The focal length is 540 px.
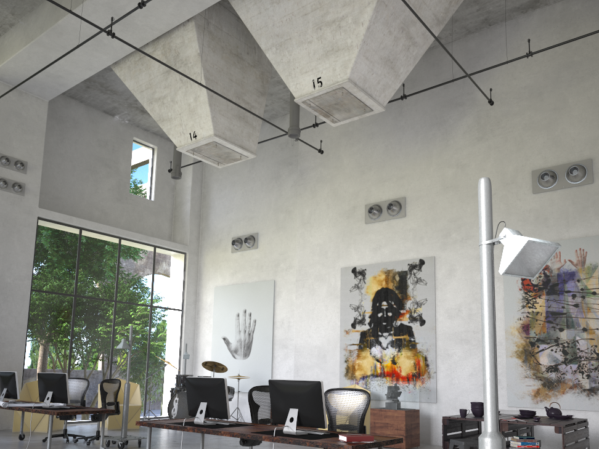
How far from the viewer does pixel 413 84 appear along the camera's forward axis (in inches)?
501

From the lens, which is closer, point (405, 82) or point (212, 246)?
point (405, 82)

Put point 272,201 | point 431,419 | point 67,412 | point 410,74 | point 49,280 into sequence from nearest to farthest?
point 67,412
point 431,419
point 410,74
point 272,201
point 49,280

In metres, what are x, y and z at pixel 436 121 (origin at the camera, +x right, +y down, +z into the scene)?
(2.97, -2.20, 12.10)

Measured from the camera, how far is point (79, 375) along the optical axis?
3421cm

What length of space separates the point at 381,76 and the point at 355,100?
0.56m

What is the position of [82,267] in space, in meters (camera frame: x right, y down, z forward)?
(-13.37, 2.67, 33.38)

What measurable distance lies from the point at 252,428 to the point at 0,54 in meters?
10.7

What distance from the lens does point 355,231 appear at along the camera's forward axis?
41.8ft

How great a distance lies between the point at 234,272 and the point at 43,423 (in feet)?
21.1

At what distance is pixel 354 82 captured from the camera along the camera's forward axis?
29.7 feet

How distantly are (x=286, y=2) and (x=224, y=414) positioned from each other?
683 centimetres

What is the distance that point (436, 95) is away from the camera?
40.2ft

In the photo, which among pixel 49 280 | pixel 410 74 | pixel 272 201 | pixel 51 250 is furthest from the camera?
pixel 51 250

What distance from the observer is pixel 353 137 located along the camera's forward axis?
44.1ft

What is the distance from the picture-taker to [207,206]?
55.7 ft

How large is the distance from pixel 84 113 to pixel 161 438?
9351 millimetres

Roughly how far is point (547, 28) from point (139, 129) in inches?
441

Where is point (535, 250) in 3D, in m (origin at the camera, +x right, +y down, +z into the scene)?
(6.34, 0.72, 14.58)

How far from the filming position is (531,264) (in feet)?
47.7

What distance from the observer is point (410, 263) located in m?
11.6

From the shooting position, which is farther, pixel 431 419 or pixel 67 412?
pixel 431 419

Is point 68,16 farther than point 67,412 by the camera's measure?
Yes
